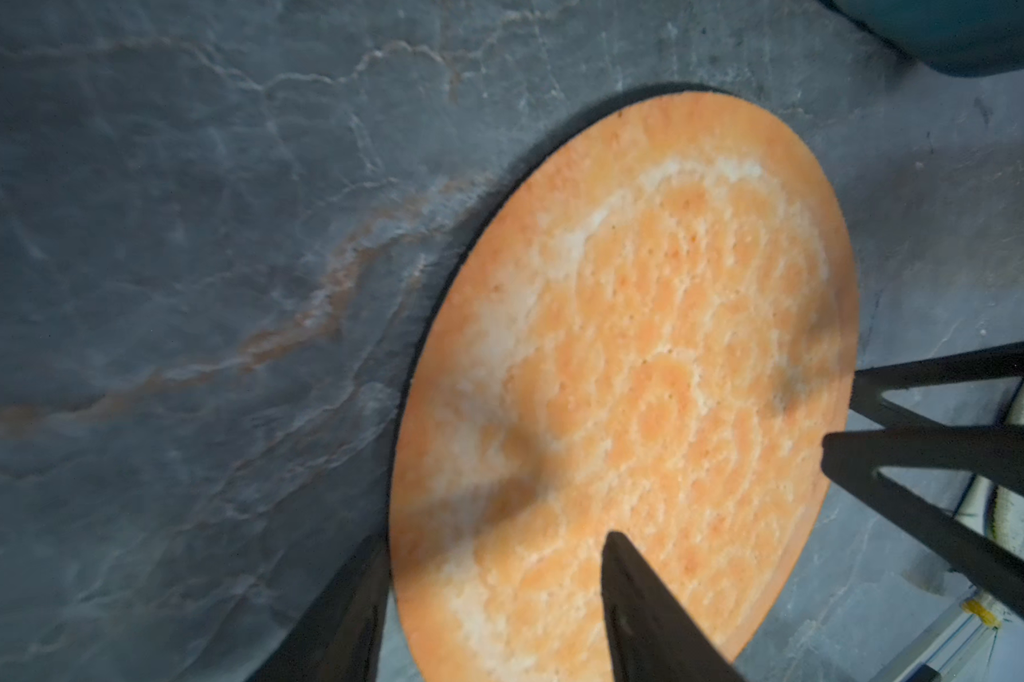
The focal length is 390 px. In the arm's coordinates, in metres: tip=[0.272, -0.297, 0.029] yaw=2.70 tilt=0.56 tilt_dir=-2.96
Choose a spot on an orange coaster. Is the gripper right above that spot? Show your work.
Orange coaster: at (631, 382)
Where the gripper would land: (471, 539)
Offset right in the picture ≈ 0.051 m
Offset up in the picture ≈ 0.034 m
Picture right, in the arm's axes = (cos(yaw), sin(yaw)) = (cos(2.70), sin(2.70)) = (-0.904, 0.427)
Picture up, in the arm's axes = (-sin(yaw), cos(yaw)) = (-0.427, -0.904)
Move = offset right · picture right + offset up · picture up = 0.051 · (-0.904, 0.427) + 0.034 · (-0.427, -0.904) = (-0.061, -0.009) m
New position = tip + move = (0.272, -0.297) + (-0.061, -0.009) = (0.211, -0.306) m
Distance to move = √((-0.061)² + (-0.009)²) = 0.062 m
Lined up (within 0.02 m)? 0.062 ≥ 0.02, so no
